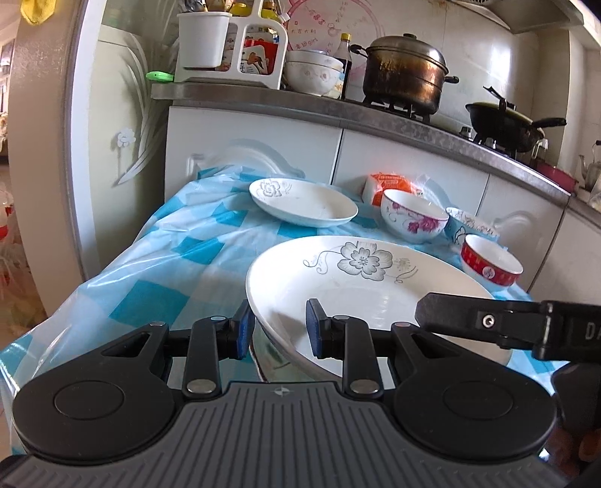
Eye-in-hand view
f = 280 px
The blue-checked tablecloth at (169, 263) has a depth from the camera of 240 mm.
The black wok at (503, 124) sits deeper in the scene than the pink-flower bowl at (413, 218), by 200 mm.
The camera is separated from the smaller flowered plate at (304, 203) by 455 mm.
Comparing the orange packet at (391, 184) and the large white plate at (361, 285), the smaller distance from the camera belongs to the large white plate.
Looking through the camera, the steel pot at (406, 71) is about 562 mm away.
